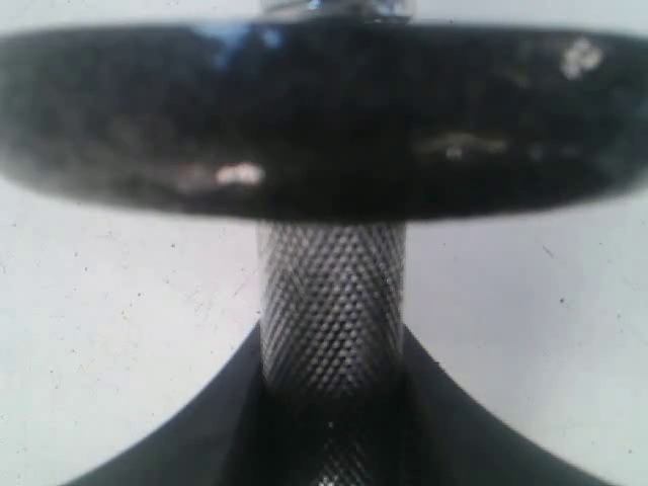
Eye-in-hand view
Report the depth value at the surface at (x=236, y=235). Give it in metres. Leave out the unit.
0.174
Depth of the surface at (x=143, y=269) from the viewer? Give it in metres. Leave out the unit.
0.180
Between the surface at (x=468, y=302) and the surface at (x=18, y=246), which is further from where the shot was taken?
surface at (x=18, y=246)
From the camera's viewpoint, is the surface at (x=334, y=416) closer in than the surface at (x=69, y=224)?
yes
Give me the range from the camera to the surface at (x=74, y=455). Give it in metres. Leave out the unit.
0.180
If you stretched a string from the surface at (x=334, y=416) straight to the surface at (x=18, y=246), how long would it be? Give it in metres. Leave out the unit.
0.161
